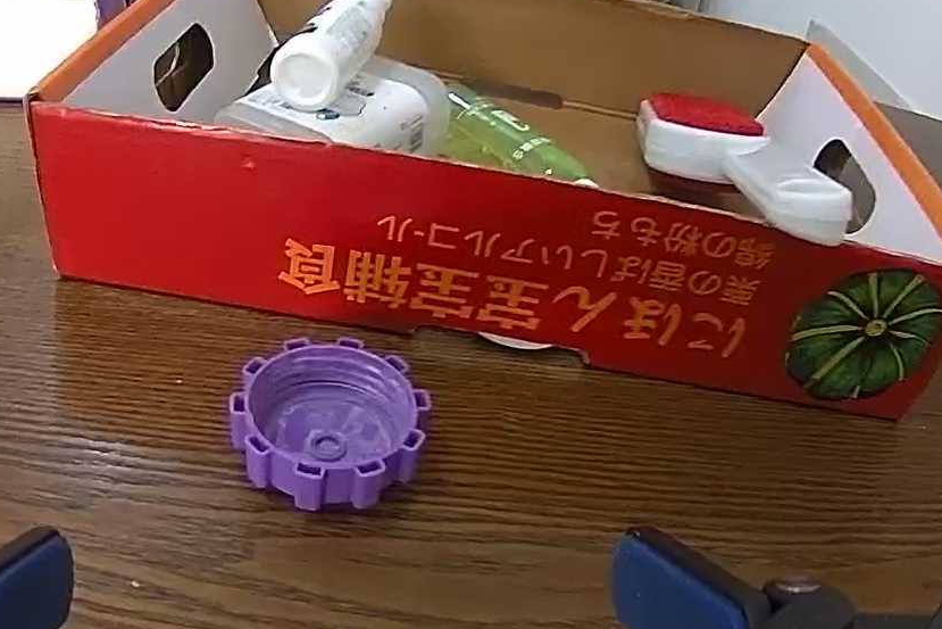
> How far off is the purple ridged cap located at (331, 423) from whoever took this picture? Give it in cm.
~24.3 cm
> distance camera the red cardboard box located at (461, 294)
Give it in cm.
~27.1 cm
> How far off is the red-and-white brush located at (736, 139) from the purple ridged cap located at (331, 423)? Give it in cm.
~20.0 cm
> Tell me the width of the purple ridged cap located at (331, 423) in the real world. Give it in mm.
~53 mm
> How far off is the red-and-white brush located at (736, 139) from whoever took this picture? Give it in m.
~0.308 m
